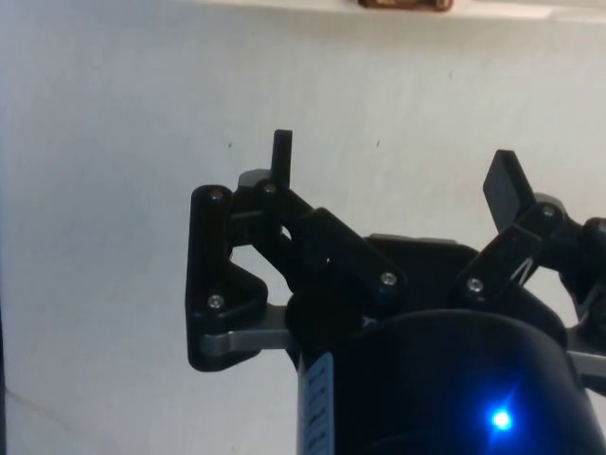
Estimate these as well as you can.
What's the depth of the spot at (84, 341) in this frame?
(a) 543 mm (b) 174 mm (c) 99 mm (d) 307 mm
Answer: (a)
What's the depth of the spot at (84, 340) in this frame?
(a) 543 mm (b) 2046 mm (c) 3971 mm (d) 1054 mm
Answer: (a)
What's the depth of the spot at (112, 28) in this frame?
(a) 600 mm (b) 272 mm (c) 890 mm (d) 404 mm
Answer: (d)
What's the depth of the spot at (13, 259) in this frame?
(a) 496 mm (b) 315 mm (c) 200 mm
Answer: (a)
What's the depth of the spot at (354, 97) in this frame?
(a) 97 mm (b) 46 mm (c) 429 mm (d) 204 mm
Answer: (c)
